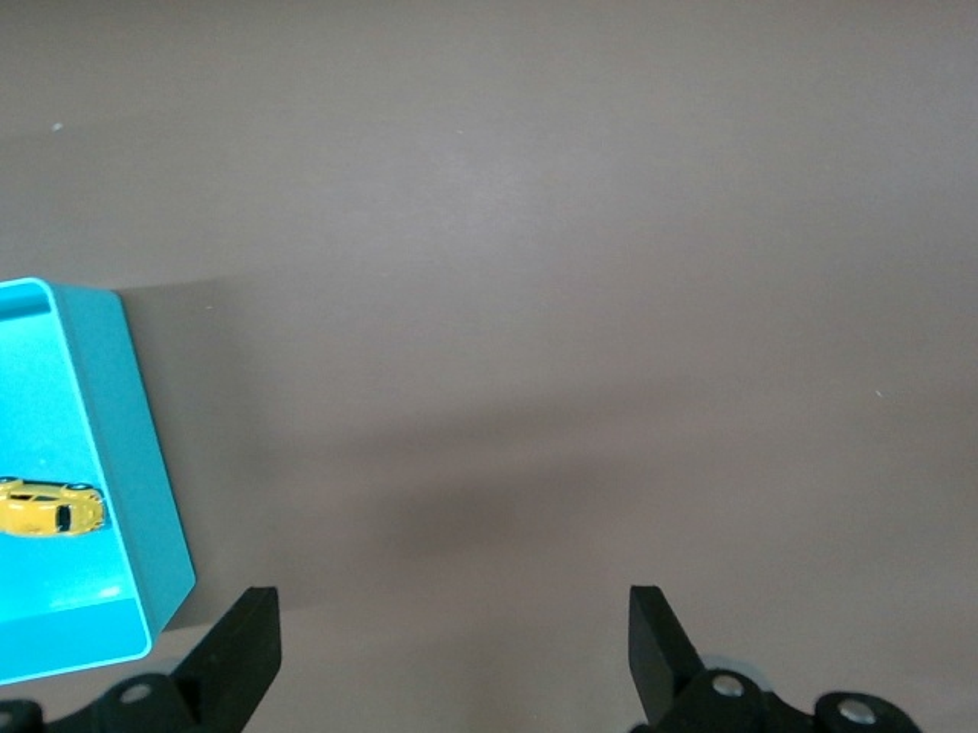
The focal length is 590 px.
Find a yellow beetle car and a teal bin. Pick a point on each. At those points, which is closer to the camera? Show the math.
Yellow beetle car: pixel (35, 507), depth ~ 53.6 cm
Teal bin: pixel (89, 599), depth ~ 59.3 cm
Compare the depths: 53.6 < 59.3
Closer: yellow beetle car
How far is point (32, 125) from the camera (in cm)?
52.3
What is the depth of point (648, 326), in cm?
56.8
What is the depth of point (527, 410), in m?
0.578
